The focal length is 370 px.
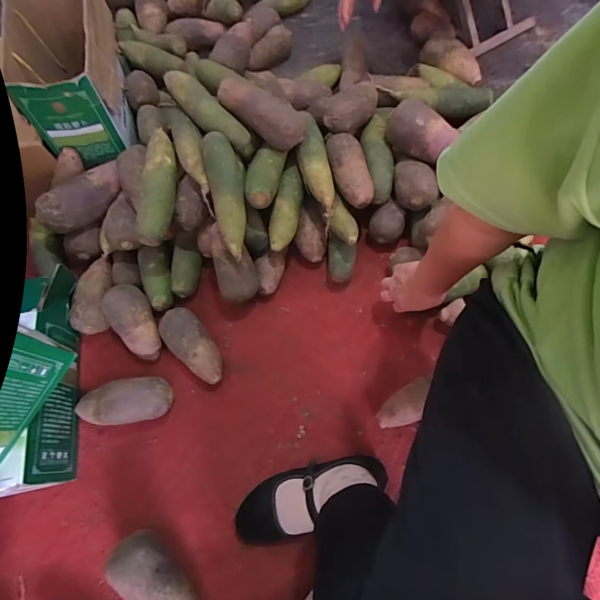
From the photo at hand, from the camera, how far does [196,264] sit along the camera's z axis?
0.737 meters

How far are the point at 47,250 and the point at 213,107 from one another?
0.457 m

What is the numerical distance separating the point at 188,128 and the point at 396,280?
0.448 meters

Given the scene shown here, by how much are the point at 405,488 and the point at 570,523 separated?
0.378 feet

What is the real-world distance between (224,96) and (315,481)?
0.652 m

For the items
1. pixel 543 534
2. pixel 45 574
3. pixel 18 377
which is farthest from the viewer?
pixel 45 574

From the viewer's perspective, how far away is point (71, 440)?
656mm

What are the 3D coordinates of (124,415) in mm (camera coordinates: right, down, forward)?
(-292, 191, 619)

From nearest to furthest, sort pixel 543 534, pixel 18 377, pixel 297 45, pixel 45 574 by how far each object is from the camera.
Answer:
pixel 543 534
pixel 18 377
pixel 45 574
pixel 297 45

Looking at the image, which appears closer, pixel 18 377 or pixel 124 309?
pixel 18 377

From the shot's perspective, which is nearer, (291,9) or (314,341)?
(314,341)

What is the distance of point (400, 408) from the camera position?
599 millimetres

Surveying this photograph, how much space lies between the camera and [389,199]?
71.6 centimetres

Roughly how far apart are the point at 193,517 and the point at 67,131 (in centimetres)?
73.5

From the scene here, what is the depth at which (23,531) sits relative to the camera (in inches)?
24.42

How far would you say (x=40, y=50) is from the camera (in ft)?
2.622

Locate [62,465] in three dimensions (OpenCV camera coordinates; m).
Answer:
(-0.390, 0.272, 0.611)

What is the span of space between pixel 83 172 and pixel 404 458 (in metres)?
0.796

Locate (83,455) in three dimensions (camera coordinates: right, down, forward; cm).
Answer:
(-38.2, 27.5, 65.7)

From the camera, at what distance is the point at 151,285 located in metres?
0.721

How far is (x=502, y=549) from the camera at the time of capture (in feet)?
0.876

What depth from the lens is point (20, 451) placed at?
1.800ft

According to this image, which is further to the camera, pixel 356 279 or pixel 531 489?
pixel 356 279
